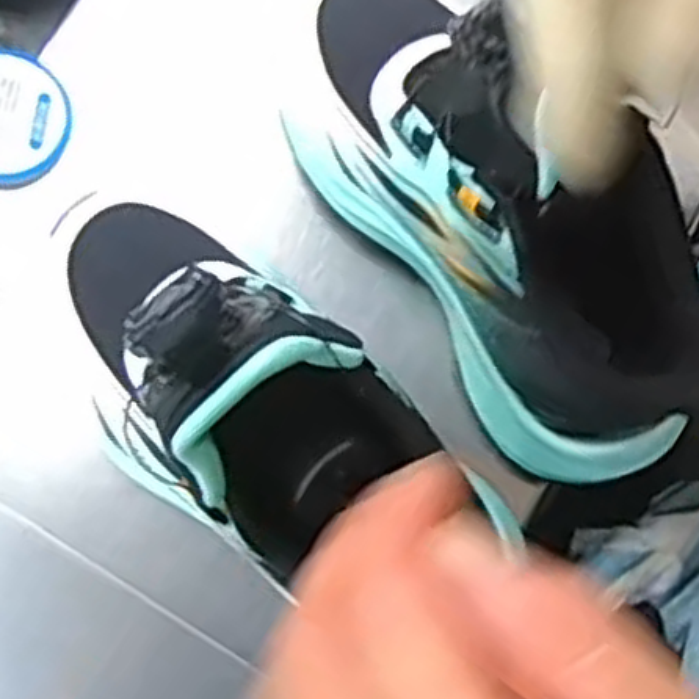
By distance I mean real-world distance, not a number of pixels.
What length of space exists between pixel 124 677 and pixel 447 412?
14.2cm

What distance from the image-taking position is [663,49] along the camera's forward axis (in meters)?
0.202

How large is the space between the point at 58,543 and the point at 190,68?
6.97 inches

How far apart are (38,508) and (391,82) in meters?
0.187

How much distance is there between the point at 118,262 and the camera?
1.094 ft

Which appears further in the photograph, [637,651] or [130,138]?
[130,138]

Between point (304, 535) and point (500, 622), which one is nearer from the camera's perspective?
point (500, 622)

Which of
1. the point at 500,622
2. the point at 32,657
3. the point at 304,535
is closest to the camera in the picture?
the point at 500,622

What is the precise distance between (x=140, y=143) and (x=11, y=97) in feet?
0.158

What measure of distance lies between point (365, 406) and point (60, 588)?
0.147 metres

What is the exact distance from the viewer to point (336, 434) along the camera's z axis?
0.935 feet

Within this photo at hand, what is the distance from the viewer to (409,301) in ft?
1.268

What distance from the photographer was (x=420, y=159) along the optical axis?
30.8cm

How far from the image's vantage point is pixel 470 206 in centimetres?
29.0

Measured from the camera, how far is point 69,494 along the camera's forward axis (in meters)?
0.369

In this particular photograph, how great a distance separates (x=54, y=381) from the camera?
374 mm

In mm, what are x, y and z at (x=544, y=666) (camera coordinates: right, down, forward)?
(34, 56, 192)

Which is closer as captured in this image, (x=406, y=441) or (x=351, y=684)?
(x=351, y=684)

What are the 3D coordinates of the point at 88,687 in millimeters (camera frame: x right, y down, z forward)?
(-88, 114, 366)

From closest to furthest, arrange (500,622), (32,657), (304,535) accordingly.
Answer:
1. (500,622)
2. (304,535)
3. (32,657)

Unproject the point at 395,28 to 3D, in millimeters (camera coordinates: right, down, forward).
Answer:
(15, -102, 338)

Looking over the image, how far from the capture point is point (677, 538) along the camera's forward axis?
0.381 metres
